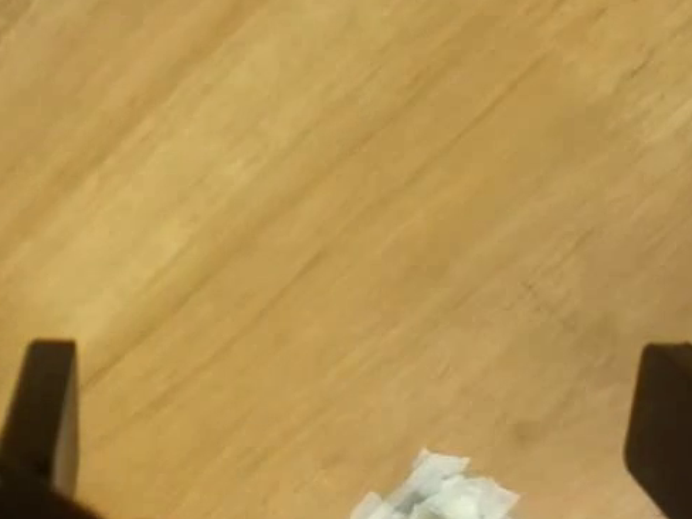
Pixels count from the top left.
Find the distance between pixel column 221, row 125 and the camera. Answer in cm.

30.2cm

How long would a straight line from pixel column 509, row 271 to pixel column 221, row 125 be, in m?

0.095m

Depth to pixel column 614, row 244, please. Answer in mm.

320mm

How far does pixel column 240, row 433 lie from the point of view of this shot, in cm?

33.3cm

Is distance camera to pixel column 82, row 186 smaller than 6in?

no

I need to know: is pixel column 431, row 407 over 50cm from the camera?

no

